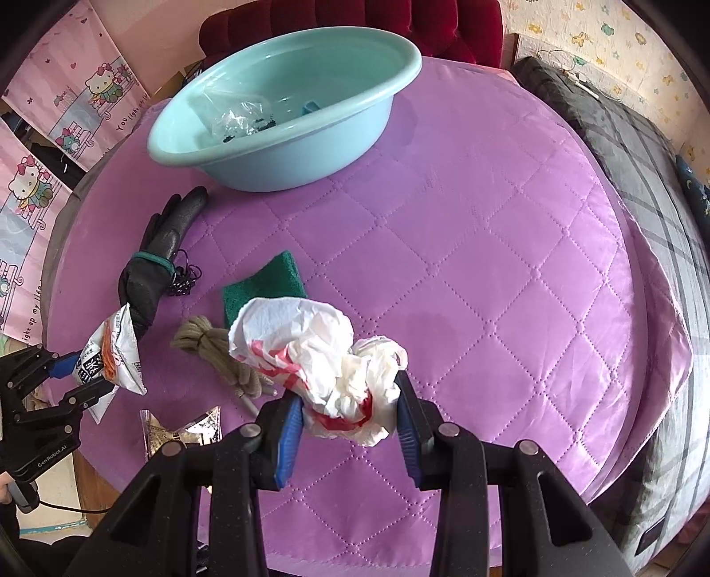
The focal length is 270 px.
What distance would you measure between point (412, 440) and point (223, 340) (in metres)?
0.139

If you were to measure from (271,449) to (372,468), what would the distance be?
11.4cm

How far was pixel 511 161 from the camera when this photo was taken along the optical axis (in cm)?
20.6

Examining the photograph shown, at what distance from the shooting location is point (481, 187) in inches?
7.95

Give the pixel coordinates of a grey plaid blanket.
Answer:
(644, 221)

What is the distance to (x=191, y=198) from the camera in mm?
220

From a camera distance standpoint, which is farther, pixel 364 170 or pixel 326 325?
pixel 364 170

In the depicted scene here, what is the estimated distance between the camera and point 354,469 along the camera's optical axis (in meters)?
0.159

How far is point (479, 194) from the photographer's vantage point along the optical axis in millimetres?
200

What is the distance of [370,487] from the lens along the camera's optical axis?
15.4 cm

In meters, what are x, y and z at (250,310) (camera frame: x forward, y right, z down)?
(0.095, -0.036, 0.001)

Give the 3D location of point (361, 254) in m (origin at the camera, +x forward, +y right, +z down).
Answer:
(0.202, 0.009, -0.040)

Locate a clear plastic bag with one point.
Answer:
(240, 119)

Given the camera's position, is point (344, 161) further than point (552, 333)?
Yes

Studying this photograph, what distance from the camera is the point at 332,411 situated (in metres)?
0.090

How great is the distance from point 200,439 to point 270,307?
0.139 meters

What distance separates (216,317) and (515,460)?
0.221m

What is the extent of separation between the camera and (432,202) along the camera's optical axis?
205 millimetres

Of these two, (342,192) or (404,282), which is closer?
(404,282)
